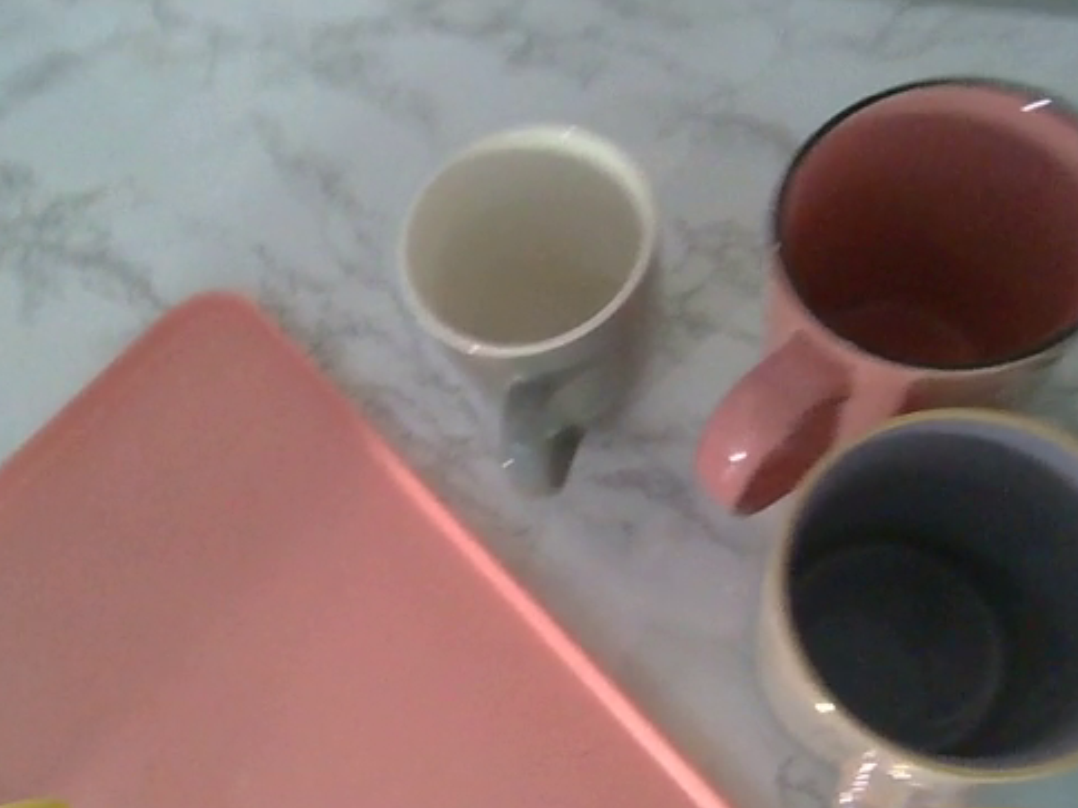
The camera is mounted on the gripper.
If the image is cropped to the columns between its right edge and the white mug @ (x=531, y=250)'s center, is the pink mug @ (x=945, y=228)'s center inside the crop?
yes

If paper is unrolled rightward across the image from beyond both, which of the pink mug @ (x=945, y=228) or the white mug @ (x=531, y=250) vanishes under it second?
the pink mug

